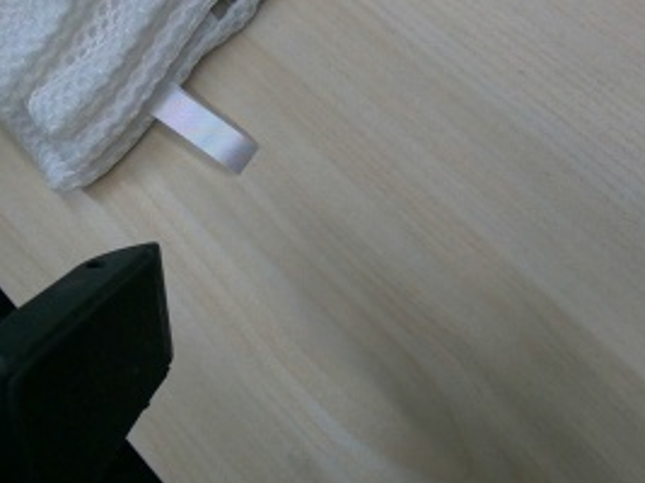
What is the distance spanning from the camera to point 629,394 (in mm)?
122

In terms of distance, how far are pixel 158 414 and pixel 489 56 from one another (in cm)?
13.6

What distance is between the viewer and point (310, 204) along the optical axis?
149mm

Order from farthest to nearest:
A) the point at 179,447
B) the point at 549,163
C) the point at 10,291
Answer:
the point at 10,291 → the point at 179,447 → the point at 549,163

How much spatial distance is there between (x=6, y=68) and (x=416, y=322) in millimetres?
141

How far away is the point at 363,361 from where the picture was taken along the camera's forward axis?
0.141 m

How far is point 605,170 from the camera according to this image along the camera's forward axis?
0.128 meters

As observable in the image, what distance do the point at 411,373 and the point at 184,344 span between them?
0.065 metres

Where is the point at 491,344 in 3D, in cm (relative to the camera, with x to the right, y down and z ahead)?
(4.4, 2.6, 13.2)

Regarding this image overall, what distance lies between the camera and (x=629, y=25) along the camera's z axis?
129 millimetres

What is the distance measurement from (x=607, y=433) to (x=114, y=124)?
16.1 cm

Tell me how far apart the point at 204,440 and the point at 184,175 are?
7.6cm

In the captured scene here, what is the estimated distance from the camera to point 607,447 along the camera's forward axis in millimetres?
122

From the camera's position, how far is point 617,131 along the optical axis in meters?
0.127

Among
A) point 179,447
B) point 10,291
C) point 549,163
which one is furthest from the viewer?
point 10,291

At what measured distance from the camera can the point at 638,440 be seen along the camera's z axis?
0.395 feet

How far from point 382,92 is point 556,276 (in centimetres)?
6.8

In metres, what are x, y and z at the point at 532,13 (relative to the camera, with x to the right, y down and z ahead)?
(0.057, -0.062, 0.136)

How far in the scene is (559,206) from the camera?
5.12 inches

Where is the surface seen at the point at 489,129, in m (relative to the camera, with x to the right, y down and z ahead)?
(0.045, -0.030, 0.137)

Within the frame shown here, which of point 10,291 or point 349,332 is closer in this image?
point 349,332

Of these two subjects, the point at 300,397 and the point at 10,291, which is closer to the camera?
the point at 300,397
